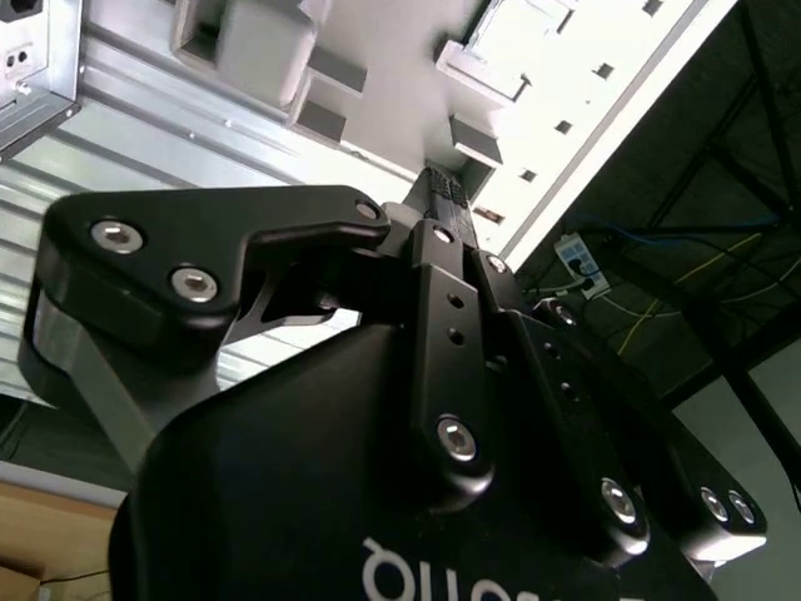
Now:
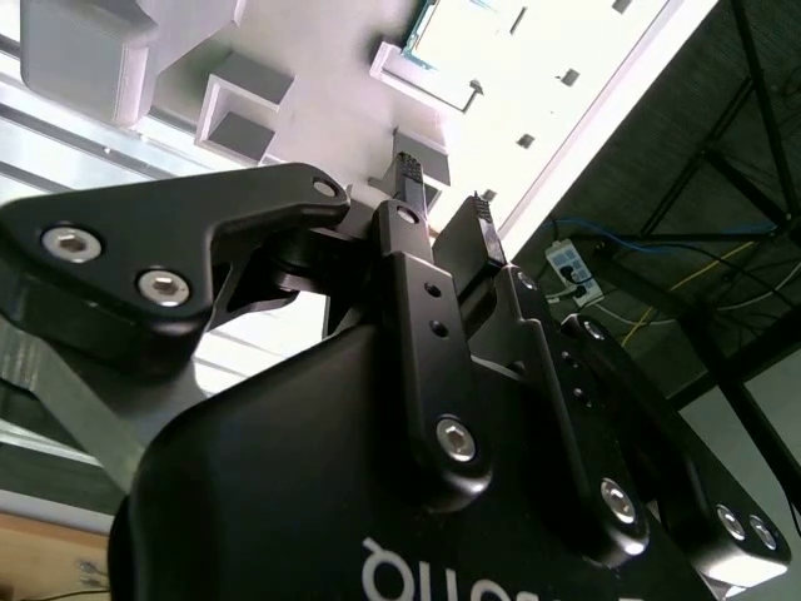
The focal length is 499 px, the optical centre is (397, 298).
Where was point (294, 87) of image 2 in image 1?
[368, 78]
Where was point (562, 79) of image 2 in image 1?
[597, 72]
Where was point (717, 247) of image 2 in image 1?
[723, 239]
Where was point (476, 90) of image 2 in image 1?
[525, 82]
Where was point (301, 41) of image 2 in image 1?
[376, 39]
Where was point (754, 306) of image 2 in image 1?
[757, 298]
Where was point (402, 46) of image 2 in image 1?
[464, 44]
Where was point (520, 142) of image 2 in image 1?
[558, 127]
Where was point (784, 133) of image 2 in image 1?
[786, 129]
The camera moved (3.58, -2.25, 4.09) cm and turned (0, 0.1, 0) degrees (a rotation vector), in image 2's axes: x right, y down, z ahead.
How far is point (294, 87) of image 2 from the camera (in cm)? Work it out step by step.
Match in image 1: (368, 78)
Lens distortion: small
Corrected for the turn = (368, 78) rotated by (0, -0.1, 0) degrees = (367, 78)
Shift in x = 367 - 294 = 73 px
Pixels from centre = 367 - 397 = -30 px
Depth = (focal length · move right - pixels from centre · move ahead) / shift = (499 · 3.58 - (-30) · 4.09) / 73 = (1786.42 - (-122.7)) / 73 = 1909.12 / 73 = 26.2 cm
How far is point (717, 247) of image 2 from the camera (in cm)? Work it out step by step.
Match in image 1: (723, 239)
Lens distortion: small
Corrected for the turn = (723, 239) rotated by (0, -0.1, 0) degrees = (722, 239)
Shift in y = 239 - 247 = -8 px, too small to triangulate
Depth by eye ≈ 130.6 cm
